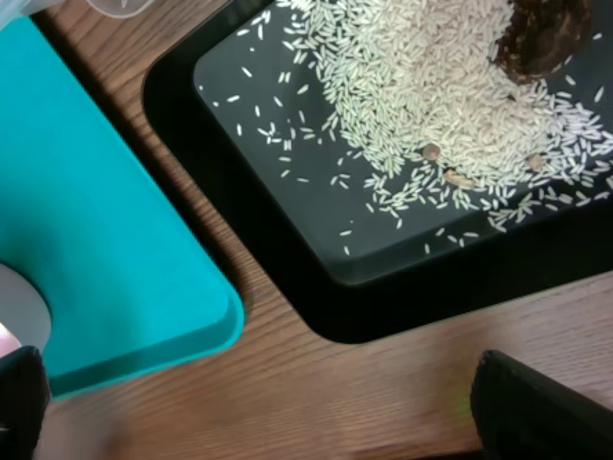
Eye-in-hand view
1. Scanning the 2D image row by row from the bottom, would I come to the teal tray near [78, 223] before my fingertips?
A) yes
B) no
B
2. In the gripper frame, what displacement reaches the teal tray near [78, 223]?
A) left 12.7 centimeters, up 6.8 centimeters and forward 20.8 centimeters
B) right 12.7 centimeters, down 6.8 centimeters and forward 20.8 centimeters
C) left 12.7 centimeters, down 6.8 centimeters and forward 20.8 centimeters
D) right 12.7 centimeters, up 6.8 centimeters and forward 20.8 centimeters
C
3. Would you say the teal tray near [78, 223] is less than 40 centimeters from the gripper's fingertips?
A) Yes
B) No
A
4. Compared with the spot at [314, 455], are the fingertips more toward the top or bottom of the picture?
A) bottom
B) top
B
